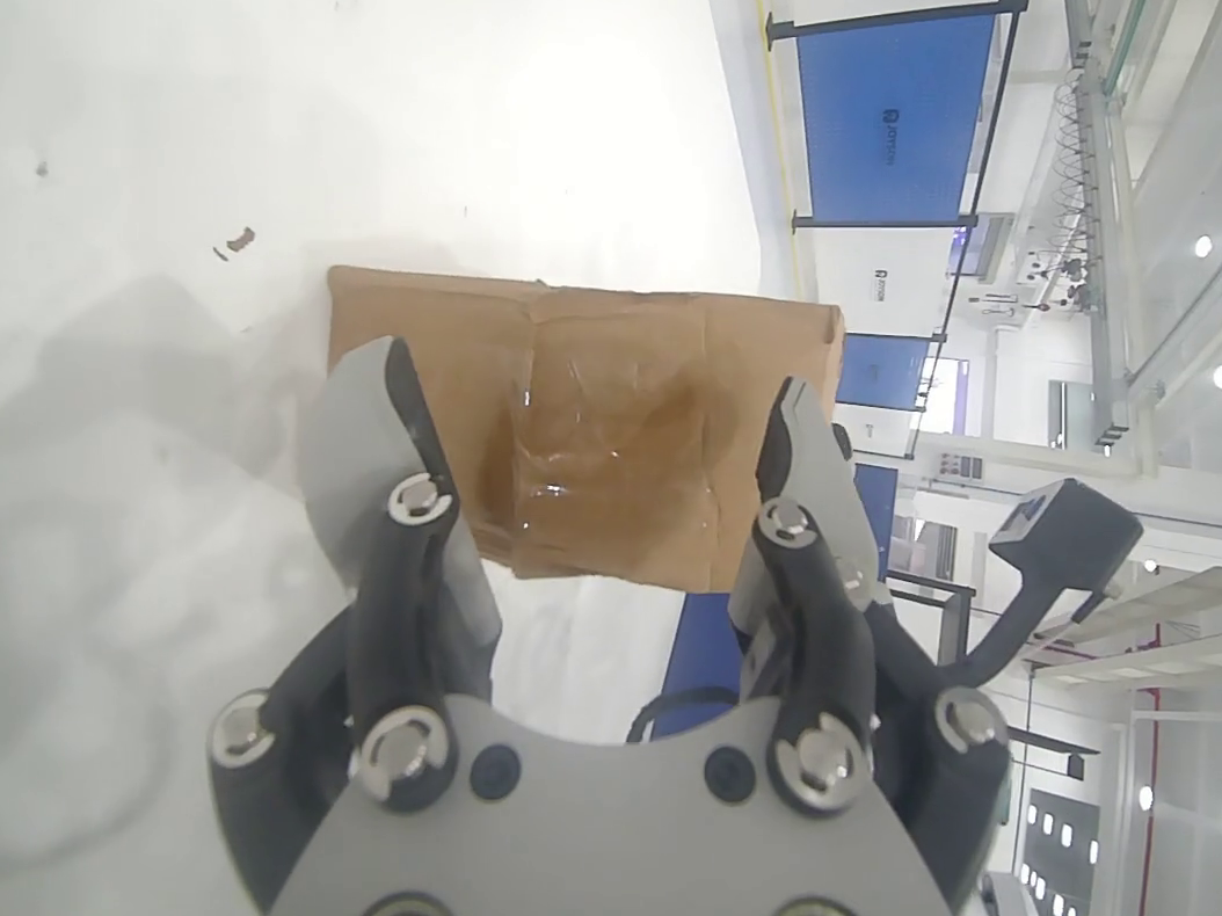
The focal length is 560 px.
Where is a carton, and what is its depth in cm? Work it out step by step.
Pixel: (608, 321)
Edges: (566, 576), (587, 289)
Size in the image = sqrt((587 - 566)^2 + (576 - 289)^2) = 288 px
True size: about 7.8 cm
Distance from the camera = focal length * true size / size in the image = 560 * 7.8 / 288 = 15.2 cm
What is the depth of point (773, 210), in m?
3.655
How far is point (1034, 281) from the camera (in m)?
5.682
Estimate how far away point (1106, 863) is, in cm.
498.6
